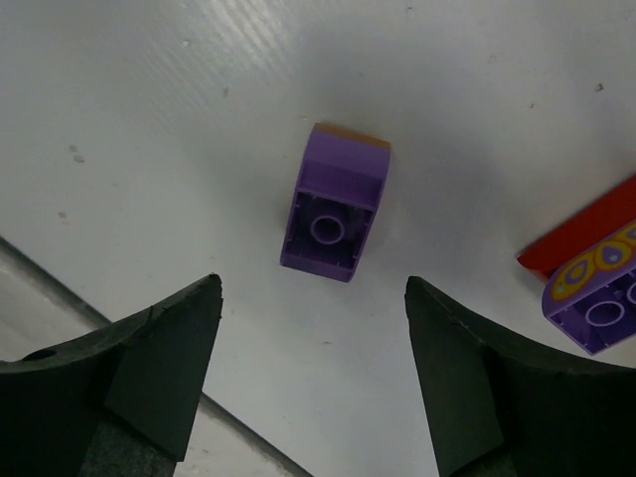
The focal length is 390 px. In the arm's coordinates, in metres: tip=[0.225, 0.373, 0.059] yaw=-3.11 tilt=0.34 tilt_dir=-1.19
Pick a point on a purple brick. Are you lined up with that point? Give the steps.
Purple brick: pixel (335, 203)
Where the gripper would land: (317, 263)
Offset right in the image ≈ 0.008 m
Offset up in the image ≈ 0.026 m
Image right, in the arm's axes = (cos(yaw), sin(yaw)) = (cos(-3.11), sin(-3.11)) = (-1.000, -0.032)
Image up, in the arm's axes = (-sin(yaw), cos(yaw)) = (0.032, -1.000)
Move = offset right × image right + offset up × image up = 0.008 × (-1.000, -0.032) + 0.026 × (0.032, -1.000) = (-0.007, -0.026) m
New position = tip + move = (0.225, 0.373) + (-0.007, -0.026) = (0.218, 0.347) m
Length of the move = √((-0.007)² + (-0.026)²) = 0.027 m
Lined up (within 0.02 m)? 0.027 ≥ 0.02, so no
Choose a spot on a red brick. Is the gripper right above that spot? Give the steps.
Red brick: pixel (581, 239)
Where the gripper would land: (317, 263)
Offset right in the image ≈ 0.108 m
Offset up in the image ≈ 0.008 m
Image right, in the arm's axes = (cos(yaw), sin(yaw)) = (cos(-3.11), sin(-3.11)) = (-1.000, -0.032)
Image up, in the arm's axes = (-sin(yaw), cos(yaw)) = (0.032, -1.000)
Move = offset right × image right + offset up × image up = 0.108 × (-1.000, -0.032) + 0.008 × (0.032, -1.000) = (-0.108, -0.011) m
New position = tip + move = (0.225, 0.373) + (-0.108, -0.011) = (0.117, 0.362) m
Length of the move = √((-0.108)² + (-0.011)²) = 0.109 m
Lined up (within 0.02 m)? 0.109 ≥ 0.02, so no
